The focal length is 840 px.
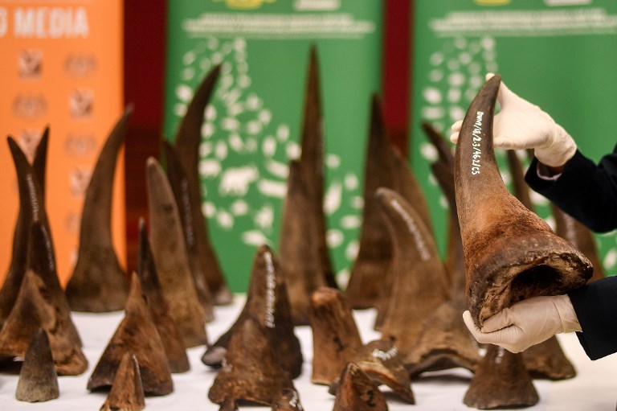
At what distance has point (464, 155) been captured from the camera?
1544 mm

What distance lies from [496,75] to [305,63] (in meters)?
2.03

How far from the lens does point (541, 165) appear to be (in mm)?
2172

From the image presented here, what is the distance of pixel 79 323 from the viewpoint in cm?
267

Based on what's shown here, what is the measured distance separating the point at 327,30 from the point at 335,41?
0.06m

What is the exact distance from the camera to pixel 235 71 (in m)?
3.69

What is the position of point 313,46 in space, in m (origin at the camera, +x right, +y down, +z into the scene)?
(0.02, -0.58, 3.04)

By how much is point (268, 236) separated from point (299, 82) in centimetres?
69

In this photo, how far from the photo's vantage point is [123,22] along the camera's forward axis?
3.65 m

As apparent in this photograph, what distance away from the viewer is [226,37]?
3660 mm

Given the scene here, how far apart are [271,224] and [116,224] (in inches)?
26.3

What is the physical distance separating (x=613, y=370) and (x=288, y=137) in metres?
1.84

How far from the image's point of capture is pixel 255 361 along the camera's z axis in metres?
1.90

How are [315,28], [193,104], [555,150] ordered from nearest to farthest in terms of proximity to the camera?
[555,150] < [193,104] < [315,28]

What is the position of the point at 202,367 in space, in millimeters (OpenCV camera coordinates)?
(-285, 434, 2244)

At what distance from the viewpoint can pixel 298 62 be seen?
366 centimetres

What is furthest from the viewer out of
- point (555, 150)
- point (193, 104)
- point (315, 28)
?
point (315, 28)

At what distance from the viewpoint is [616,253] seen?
3.29 meters

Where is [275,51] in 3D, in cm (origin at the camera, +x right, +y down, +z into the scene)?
(-15, -67, 367)

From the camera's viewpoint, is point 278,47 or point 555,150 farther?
point 278,47

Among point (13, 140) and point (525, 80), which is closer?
point (13, 140)

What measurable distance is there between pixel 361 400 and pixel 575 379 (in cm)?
74

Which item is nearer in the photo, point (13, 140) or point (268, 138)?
point (13, 140)
